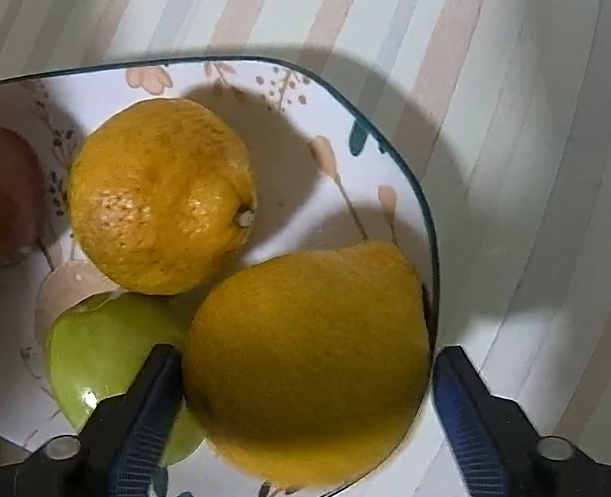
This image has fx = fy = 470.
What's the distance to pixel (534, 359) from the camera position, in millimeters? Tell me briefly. Pixel (534, 359) sits 149 millimeters from the camera.
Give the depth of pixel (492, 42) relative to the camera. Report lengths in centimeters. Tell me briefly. Pixel (492, 42) sits 15 centimeters from the camera.
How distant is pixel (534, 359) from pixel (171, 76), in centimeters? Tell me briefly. The straight-line distance between pixel (171, 76) and pixel (534, 359) is 16 centimeters.
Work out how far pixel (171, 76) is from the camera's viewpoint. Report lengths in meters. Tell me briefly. Pixel (171, 76) sits 0.15 meters from the camera.
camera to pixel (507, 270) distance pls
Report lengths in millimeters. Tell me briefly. In camera coordinates, pixel (507, 270) has a depth of 151 millimeters.
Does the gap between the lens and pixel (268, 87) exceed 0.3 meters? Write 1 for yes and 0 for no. 0
